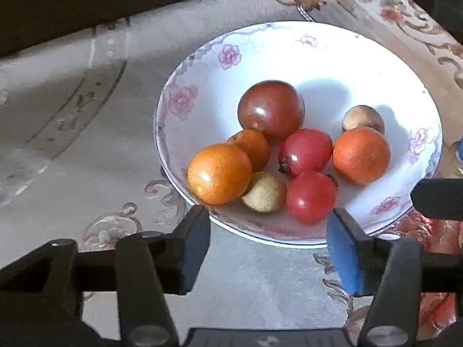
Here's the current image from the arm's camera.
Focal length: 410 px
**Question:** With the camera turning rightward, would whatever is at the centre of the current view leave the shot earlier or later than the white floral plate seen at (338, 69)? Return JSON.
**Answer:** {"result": "earlier"}

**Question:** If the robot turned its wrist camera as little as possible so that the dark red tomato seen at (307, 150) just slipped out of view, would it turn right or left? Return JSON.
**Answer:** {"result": "left"}

